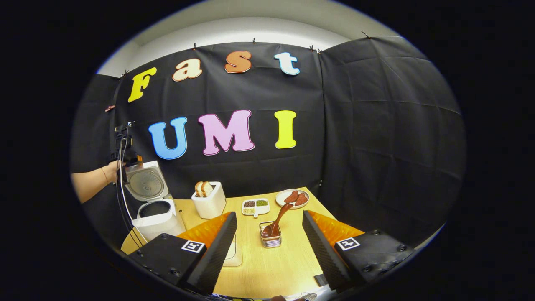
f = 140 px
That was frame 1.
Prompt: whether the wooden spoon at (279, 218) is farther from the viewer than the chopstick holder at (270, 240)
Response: Yes

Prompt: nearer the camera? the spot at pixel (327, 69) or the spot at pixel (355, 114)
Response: The spot at pixel (355, 114)

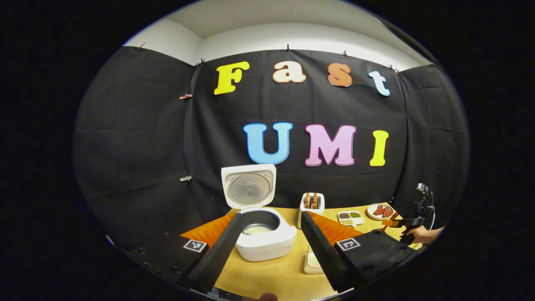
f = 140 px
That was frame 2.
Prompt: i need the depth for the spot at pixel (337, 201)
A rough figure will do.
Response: 0.82 m

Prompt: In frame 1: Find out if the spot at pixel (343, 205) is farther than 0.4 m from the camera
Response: Yes

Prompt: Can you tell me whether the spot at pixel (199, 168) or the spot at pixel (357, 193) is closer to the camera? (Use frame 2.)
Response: The spot at pixel (357, 193)

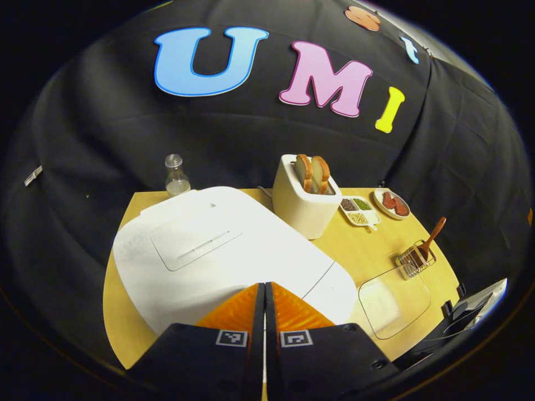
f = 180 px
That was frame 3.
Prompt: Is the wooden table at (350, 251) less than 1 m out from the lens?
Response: Yes

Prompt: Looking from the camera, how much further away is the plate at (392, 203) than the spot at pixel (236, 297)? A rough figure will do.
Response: 0.56 m

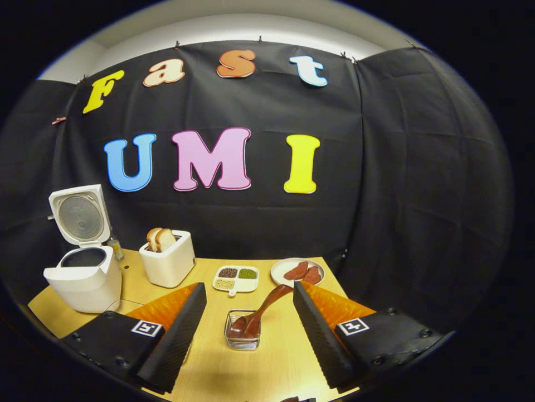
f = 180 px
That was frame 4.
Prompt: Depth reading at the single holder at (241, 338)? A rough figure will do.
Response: 0.26 m

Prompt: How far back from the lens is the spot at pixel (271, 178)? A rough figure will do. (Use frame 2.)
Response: 0.60 m

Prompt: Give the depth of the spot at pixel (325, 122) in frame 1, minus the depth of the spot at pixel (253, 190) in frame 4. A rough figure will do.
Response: 0.23 m

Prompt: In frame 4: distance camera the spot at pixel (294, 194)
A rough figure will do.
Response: 0.82 m

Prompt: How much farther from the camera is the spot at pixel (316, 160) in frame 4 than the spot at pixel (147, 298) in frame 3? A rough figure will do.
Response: 0.69 m

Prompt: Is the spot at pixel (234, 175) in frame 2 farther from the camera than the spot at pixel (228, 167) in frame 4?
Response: No

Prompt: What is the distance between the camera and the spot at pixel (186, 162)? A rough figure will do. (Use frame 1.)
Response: 0.81 m

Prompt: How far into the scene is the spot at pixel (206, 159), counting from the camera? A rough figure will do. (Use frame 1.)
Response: 0.84 m

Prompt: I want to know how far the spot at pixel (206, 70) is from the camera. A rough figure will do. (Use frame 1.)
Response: 0.73 m

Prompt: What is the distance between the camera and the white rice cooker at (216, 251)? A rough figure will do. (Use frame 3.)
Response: 0.19 m

